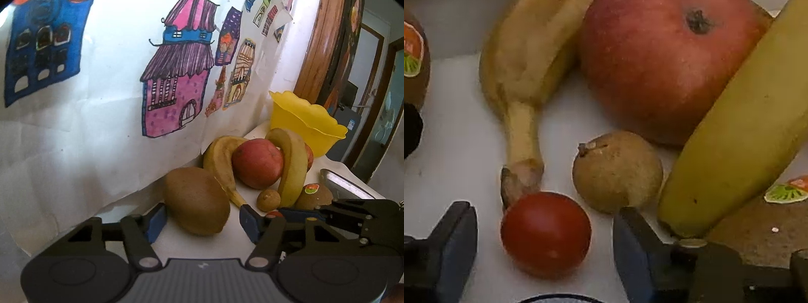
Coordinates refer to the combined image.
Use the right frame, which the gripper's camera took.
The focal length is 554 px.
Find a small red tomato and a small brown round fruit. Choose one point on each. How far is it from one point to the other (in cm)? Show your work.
Small red tomato: pixel (546, 235), depth ≈ 15.1 cm
Small brown round fruit: pixel (617, 172), depth ≈ 17.0 cm
Difference across the image ≈ 2.7 cm
Depth difference = 17.0 - 15.1 = 1.9 cm
Total distance = √(difference across the image² + depth difference²) = √(2.7² + 1.9²) = 3.3 cm
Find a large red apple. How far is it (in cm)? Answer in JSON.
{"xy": [668, 52], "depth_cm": 18.0}
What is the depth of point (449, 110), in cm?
21.4
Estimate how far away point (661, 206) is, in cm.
17.2
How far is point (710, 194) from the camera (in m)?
0.158
